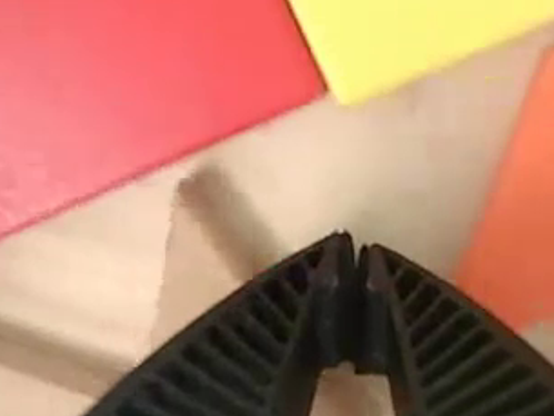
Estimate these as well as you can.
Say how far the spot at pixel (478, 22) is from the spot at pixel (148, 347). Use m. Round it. About 0.07m
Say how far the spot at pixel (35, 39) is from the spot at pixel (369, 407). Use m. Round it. About 0.07m
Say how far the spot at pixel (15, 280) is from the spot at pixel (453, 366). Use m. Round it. About 0.07m
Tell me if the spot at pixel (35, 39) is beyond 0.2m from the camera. No
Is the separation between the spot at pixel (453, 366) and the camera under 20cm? Yes
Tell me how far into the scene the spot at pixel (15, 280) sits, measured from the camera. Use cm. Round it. About 13cm
